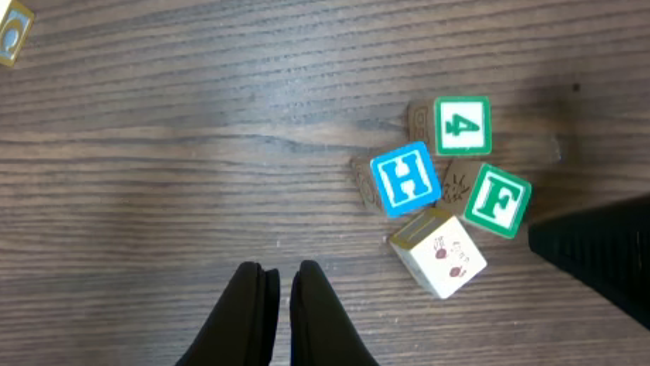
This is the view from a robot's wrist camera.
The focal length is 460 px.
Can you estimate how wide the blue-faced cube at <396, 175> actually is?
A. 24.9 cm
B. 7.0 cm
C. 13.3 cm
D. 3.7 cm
D
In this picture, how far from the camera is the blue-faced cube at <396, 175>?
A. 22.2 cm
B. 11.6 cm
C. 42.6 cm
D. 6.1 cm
A
